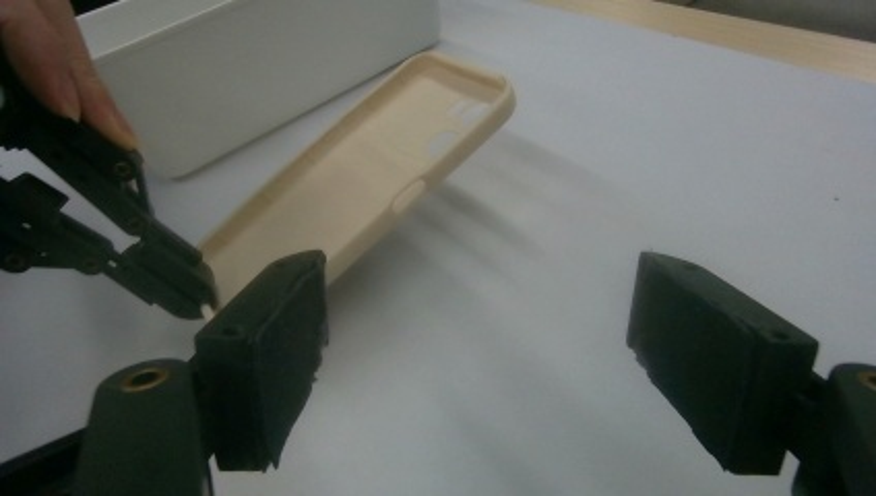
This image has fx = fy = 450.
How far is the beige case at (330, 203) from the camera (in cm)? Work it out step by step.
Physical size ≈ 16.6 cm
Edges: (224, 300), (479, 71)
Apparent size = √((479 - 224)² + (300 - 71)²) = 343 px
Distance = focal length × physical size / apparent size = 450 × 16.6 / 343 = 21.8 cm
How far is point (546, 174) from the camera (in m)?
0.268
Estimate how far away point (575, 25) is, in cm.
38.8
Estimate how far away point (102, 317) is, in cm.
25.0
